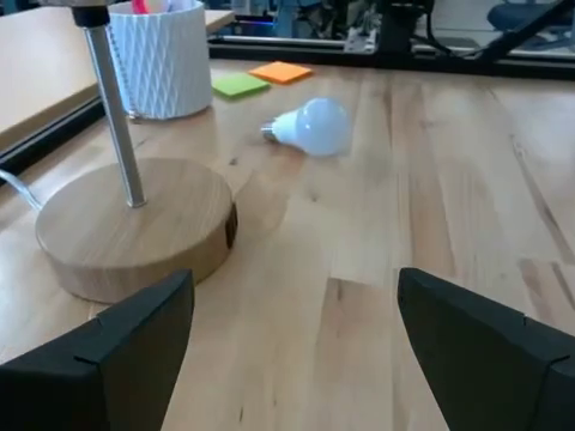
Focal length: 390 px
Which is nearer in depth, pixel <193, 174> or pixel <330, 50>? pixel <193, 174>
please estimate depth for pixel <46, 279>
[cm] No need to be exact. The camera is 26 cm from pixel <46, 279>.
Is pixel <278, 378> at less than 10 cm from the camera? Nope
